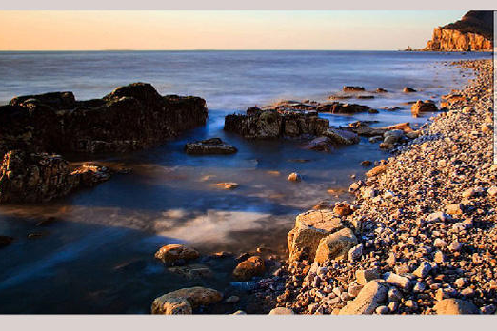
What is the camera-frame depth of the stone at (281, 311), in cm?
382.0
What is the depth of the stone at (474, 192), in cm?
564.8
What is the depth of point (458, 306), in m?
3.398
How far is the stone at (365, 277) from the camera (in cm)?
400.4
